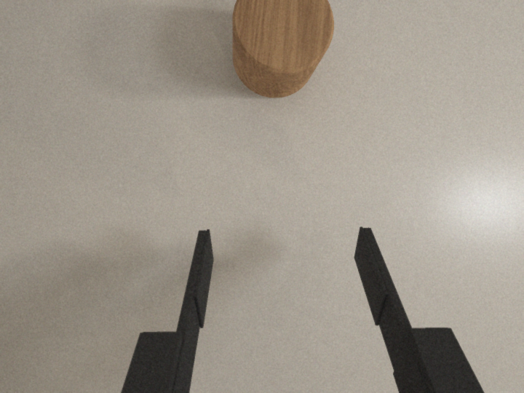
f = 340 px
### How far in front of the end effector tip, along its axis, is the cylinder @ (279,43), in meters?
The cylinder @ (279,43): 0.054m.

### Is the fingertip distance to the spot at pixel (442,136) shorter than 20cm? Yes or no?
yes

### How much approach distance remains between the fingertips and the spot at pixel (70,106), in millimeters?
About 68mm, forward only.

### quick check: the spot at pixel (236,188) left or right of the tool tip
Confirmed: left.

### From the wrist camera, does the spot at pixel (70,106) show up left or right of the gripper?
Left, that's it.

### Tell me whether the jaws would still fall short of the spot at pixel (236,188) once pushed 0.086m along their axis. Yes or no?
no

